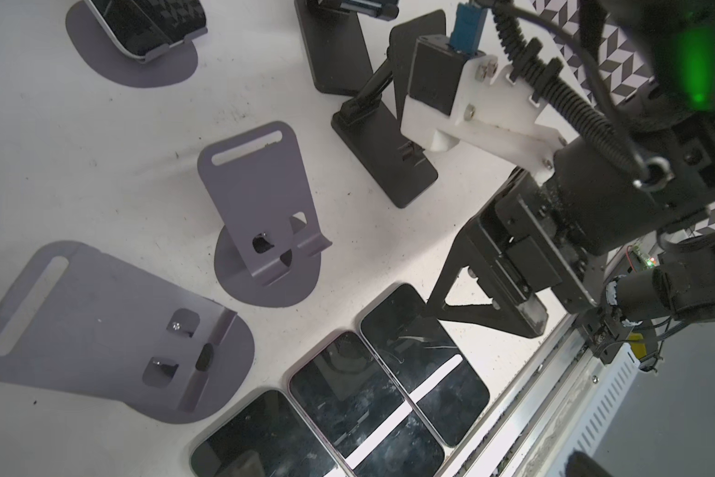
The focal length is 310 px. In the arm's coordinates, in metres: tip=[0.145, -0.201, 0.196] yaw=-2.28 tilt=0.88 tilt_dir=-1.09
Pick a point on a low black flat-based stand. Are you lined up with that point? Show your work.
Low black flat-based stand: pixel (366, 125)
Where the gripper would land, going straight down: (310, 421)
Error right in the image ~ 0.035 m
Error up in the image ~ 0.287 m
Image right, in the arm's axes = (cos(yaw), sin(yaw)) = (cos(-2.28), sin(-2.28)) = (-0.651, -0.759)
Image up, in the arm's axes = (-sin(yaw), cos(yaw)) = (0.759, -0.651)
Move = error right * image right + error up * image up = 0.035 * (-0.651, -0.759) + 0.287 * (0.759, -0.651) = (0.195, -0.213) m
Target = tip + move = (0.145, -0.201) + (0.195, -0.213) = (0.340, -0.414) m
Length of the move = sqrt(0.195**2 + (-0.213)**2) = 0.289 m
Lined up (within 0.02 m)? 0.289 >= 0.02, so no
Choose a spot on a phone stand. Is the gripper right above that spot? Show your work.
Phone stand: pixel (271, 240)
Where the gripper would land, going straight down: (310, 421)
Error right in the image ~ -0.046 m
Error up in the image ~ 0.113 m
Image right, in the arm's axes = (cos(yaw), sin(yaw)) = (cos(-2.28), sin(-2.28)) = (-0.651, -0.759)
Image up, in the arm's axes = (-sin(yaw), cos(yaw)) = (0.759, -0.651)
Move = error right * image right + error up * image up = -0.046 * (-0.651, -0.759) + 0.113 * (0.759, -0.651) = (0.116, -0.039) m
Target = tip + move = (0.145, -0.201) + (0.116, -0.039) = (0.261, -0.240) m
Length of the move = sqrt(0.116**2 + (-0.039)**2) = 0.122 m
Lined up (within 0.02 m)? 0.122 >= 0.02, so no
